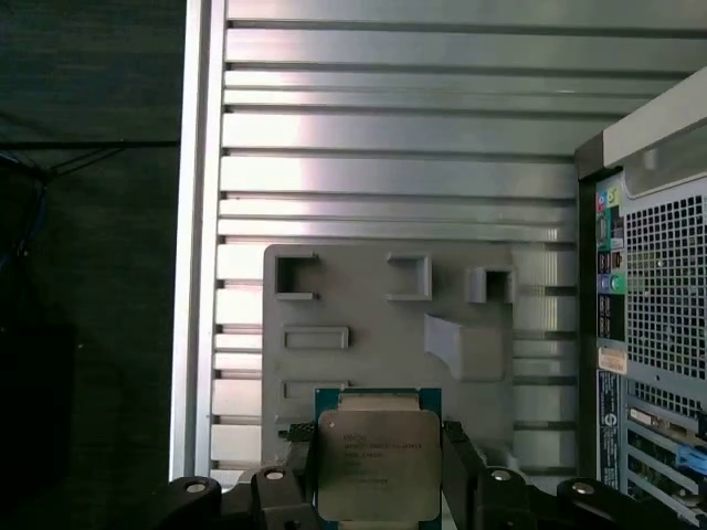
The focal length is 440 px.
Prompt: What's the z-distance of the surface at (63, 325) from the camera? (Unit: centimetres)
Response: 123.0 cm.

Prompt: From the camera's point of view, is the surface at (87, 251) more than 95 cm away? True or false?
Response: True.

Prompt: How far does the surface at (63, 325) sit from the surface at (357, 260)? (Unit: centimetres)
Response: 119.0 cm.

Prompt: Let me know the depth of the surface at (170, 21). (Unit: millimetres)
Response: 1275 mm.

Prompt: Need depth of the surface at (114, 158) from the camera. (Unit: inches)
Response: 49.5 in.

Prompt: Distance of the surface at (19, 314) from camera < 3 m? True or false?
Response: True.

